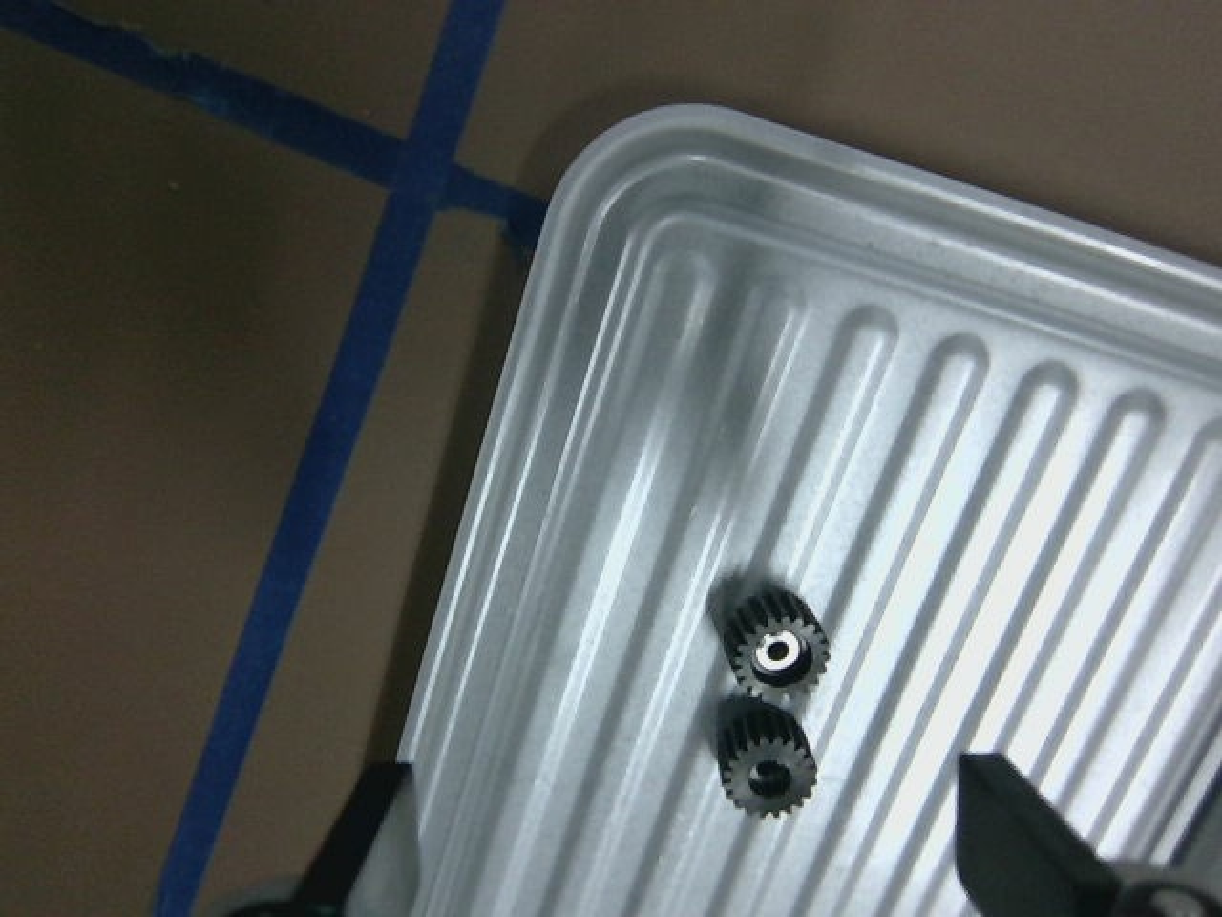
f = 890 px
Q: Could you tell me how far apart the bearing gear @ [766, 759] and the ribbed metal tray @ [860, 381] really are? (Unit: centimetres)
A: That's roughly 9 cm.
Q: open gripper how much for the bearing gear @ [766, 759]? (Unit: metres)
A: About 0.02 m.
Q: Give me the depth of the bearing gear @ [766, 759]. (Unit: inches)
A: Estimated at 8 in.
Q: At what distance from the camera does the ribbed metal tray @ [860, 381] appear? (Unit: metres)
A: That's 0.19 m.
